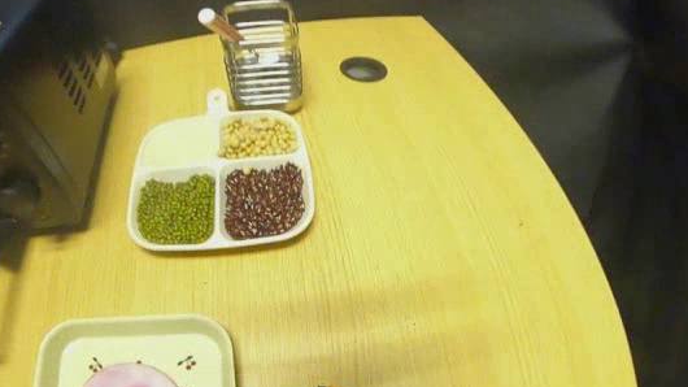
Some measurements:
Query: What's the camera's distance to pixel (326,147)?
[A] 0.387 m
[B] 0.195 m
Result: A
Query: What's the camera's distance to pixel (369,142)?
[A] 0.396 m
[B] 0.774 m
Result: A
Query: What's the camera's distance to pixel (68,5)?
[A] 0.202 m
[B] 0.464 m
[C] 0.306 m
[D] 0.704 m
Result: C
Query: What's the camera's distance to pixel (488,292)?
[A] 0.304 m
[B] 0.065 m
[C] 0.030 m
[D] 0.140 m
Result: A
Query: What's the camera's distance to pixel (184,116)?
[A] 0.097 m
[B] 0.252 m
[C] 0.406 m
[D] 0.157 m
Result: C
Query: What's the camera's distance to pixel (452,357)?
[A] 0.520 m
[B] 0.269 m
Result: B
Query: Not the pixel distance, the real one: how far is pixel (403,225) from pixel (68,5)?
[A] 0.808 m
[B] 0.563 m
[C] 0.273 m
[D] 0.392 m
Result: D
